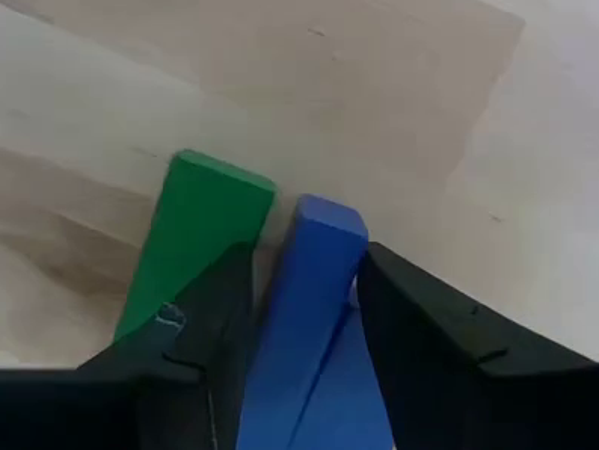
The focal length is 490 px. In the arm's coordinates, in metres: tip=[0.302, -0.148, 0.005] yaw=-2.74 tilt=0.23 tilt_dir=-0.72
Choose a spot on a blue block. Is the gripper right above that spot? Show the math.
Blue block: pixel (308, 271)
Where the gripper would land: (316, 267)
Error right in the image ≈ -0.001 m
Error up in the image ≈ 0.000 m
Image right, in the arm's axes = (cos(yaw), sin(yaw)) = (cos(-2.74), sin(-2.74)) = (-0.920, -0.391)
Image up, in the arm's axes = (-sin(yaw), cos(yaw)) = (0.391, -0.920)
Move = error right × image right + error up × image up = -0.001 × (-0.920, -0.391) + 0.000 × (0.391, -0.920) = (0.001, 0.000) m
New position = tip + move = (0.302, -0.148) + (0.001, 0.000) = (0.303, -0.148) m
Length of the move = √(0.001² + 0.000²) = 0.001 m
Lined up (within 0.02 m)? 0.001 < 0.02, so yes
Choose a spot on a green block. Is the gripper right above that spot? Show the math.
Green block: pixel (204, 224)
Where the gripper would land: (316, 267)
Error right in the image ≈ -0.026 m
Error up in the image ≈ 0.008 m
Image right, in the arm's axes = (cos(yaw), sin(yaw)) = (cos(-2.74), sin(-2.74)) = (-0.920, -0.391)
Image up, in the arm's axes = (-sin(yaw), cos(yaw)) = (0.391, -0.920)
Move = error right × image right + error up × image up = -0.026 × (-0.920, -0.391) + 0.008 × (0.391, -0.920) = (0.027, 0.003) m
New position = tip + move = (0.302, -0.148) + (0.027, 0.003) = (0.329, -0.145) m
Length of the move = √(0.027² + 0.003²) = 0.027 m
Lined up (within 0.02 m)? 0.027 ≥ 0.02, so no
